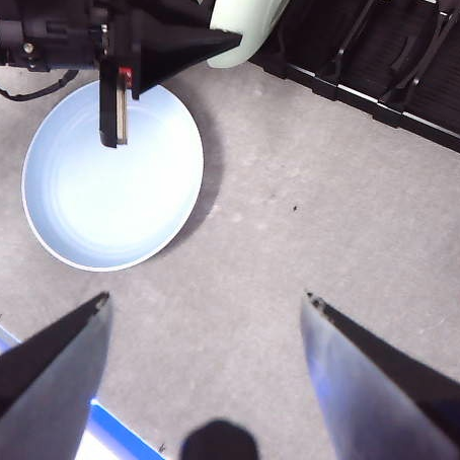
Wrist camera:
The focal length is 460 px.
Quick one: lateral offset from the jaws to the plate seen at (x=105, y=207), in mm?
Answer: left by 111
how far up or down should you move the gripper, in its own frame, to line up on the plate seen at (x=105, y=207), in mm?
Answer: down by 91
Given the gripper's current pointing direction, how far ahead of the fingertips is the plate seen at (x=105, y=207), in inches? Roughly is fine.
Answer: 13
